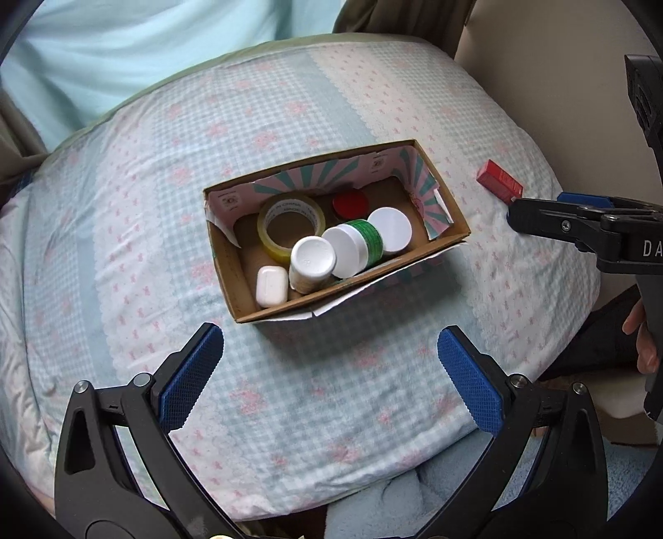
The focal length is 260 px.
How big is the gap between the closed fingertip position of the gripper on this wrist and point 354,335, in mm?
234

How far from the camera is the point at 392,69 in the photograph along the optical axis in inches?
21.22

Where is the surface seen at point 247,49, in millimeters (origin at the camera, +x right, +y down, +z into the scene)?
(-244, -594, 533)

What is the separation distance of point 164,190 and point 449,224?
1.588 feet

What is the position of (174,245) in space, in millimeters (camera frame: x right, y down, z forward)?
(-257, -14, 360)

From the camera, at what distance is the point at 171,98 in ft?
1.49

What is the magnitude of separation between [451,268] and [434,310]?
7.9 cm

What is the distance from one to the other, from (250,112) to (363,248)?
1.249 ft

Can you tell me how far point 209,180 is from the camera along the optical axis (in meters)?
0.40

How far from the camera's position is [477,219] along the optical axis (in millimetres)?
431

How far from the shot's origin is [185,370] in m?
0.08

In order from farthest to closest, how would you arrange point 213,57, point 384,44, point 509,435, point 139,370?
point 213,57, point 384,44, point 139,370, point 509,435

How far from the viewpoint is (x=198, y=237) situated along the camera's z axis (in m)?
0.37

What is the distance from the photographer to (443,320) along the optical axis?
0.36 metres

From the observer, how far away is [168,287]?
13.38 inches

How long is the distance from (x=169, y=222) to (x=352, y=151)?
0.32 meters

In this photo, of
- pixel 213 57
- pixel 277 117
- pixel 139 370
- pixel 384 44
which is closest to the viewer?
pixel 139 370

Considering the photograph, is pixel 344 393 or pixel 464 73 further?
pixel 464 73

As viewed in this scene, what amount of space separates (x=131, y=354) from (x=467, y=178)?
2.306 ft

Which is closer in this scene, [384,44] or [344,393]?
[344,393]

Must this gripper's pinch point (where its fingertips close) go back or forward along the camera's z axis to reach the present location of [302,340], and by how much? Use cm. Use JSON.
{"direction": "forward", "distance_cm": 20.9}

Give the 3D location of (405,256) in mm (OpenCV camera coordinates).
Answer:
(103, 3, 346)

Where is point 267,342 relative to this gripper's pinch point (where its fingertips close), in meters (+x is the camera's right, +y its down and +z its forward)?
(-0.089, 0.088, 0.203)

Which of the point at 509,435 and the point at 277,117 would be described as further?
the point at 277,117

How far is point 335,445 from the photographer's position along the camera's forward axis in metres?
0.29

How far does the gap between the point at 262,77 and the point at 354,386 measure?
2.161 feet

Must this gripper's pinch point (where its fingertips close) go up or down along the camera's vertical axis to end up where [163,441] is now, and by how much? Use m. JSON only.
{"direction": "down", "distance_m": 0.016}
